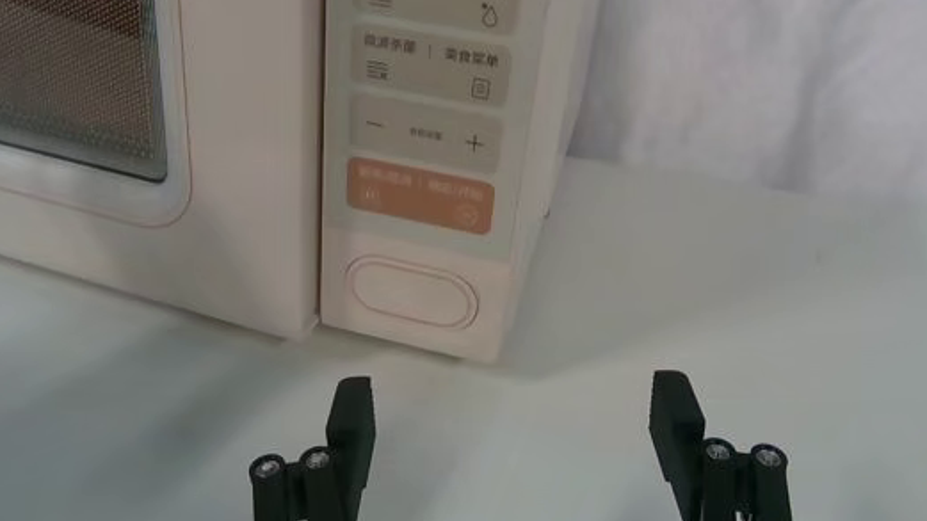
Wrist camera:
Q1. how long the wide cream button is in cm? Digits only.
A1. 5.7

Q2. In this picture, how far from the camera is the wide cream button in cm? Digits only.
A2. 29.3

